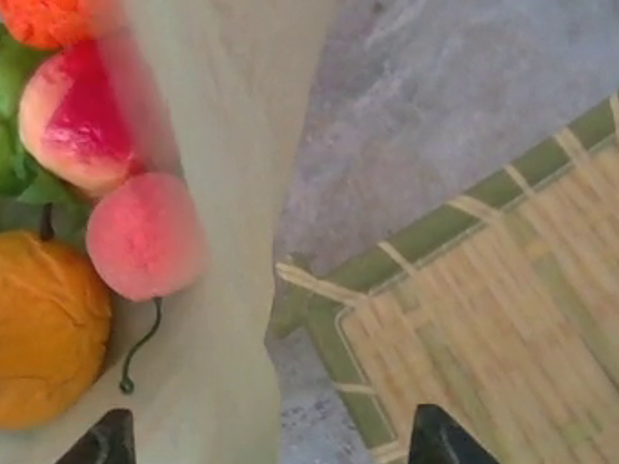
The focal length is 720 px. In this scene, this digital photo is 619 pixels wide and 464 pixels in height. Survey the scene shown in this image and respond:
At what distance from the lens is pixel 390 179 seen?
22.3cm

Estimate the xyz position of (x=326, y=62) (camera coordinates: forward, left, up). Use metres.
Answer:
(0.247, -0.006, 0.059)

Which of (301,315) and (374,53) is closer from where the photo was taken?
(301,315)

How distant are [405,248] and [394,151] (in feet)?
0.14

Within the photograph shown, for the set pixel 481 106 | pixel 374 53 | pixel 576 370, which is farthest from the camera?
pixel 374 53

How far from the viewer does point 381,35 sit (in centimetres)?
23.8

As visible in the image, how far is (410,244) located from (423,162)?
0.04 metres

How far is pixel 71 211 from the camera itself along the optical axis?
0.866 ft

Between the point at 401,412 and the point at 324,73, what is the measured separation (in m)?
0.12

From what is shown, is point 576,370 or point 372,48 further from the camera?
point 372,48

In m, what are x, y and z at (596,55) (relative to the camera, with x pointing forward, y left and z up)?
(0.202, -0.080, 0.050)

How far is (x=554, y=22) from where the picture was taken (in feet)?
0.69

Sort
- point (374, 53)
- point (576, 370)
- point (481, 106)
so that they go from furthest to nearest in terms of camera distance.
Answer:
1. point (374, 53)
2. point (481, 106)
3. point (576, 370)

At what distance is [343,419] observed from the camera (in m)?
0.21

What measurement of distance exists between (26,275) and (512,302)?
0.15 metres

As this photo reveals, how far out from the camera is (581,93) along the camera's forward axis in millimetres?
201

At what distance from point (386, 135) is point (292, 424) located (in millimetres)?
94

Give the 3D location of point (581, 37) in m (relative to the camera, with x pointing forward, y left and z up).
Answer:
(0.205, -0.077, 0.056)

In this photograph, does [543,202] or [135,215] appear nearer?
[543,202]

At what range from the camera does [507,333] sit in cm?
18.4

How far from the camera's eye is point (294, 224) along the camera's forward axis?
0.24 meters

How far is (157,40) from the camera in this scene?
0.759 ft

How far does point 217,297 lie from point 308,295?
53 millimetres
